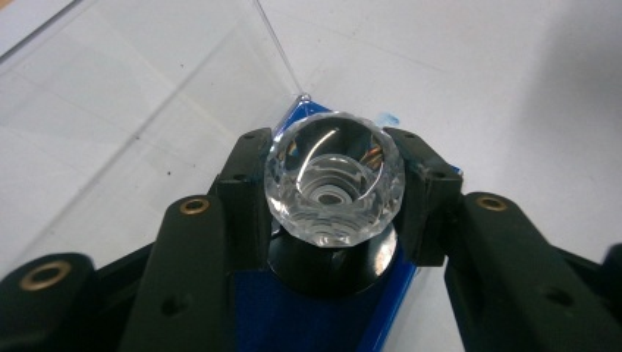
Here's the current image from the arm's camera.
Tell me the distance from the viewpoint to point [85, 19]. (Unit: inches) 8.4 in
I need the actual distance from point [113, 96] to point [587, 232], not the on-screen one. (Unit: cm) 25.7 cm
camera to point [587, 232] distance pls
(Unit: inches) 5.7 in
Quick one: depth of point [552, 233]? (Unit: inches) 5.7 in
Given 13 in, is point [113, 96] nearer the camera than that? Yes
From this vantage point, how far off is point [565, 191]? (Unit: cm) 15.4 cm
